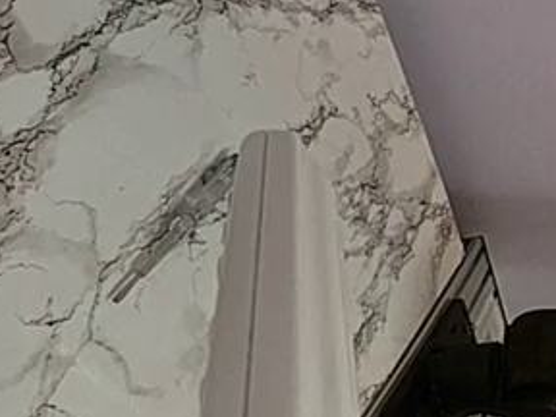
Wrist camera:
- Which one is more distant from the lens: the surface at (446, 300) or the surface at (58, 363)?
- the surface at (446, 300)
- which of the surface at (392, 292) and the surface at (116, 109) does the camera see from farther away
- the surface at (392, 292)
- From where this photo was taken, how far away is the surface at (130, 278)?
- 33.0cm
